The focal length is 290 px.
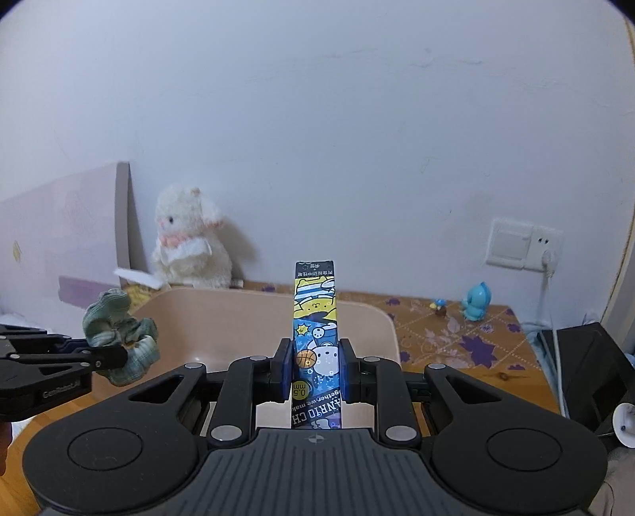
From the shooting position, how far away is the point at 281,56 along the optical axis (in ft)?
1.387

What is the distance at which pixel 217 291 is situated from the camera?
1.185 feet

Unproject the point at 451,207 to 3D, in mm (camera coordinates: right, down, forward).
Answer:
(247, -128, 483)

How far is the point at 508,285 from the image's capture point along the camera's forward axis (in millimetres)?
515

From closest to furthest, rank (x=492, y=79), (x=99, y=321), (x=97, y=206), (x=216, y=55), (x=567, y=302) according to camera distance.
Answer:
(x=99, y=321) → (x=492, y=79) → (x=216, y=55) → (x=567, y=302) → (x=97, y=206)

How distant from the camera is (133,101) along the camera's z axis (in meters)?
0.507

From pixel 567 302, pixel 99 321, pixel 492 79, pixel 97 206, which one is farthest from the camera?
pixel 97 206

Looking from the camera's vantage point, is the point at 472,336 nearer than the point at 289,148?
Yes

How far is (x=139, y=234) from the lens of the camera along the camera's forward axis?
66.1 cm

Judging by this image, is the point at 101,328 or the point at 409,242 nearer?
the point at 101,328

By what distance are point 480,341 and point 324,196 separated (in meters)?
0.377

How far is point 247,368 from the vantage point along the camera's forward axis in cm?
8.8

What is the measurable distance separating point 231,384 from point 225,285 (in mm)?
515

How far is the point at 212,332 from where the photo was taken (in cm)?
39.0

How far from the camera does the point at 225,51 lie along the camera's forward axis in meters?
0.432

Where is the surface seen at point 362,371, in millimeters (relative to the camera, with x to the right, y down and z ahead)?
(17, 32, 100)

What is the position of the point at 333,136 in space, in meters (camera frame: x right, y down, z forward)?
(0.034, -0.248, 0.476)

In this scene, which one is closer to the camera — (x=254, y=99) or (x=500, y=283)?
(x=254, y=99)

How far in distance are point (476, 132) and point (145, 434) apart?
1.838 ft

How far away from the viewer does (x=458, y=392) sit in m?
0.078

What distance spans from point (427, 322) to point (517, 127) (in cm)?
39.7

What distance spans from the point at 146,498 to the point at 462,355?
467 millimetres

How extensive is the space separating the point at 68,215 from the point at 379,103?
82.7 cm
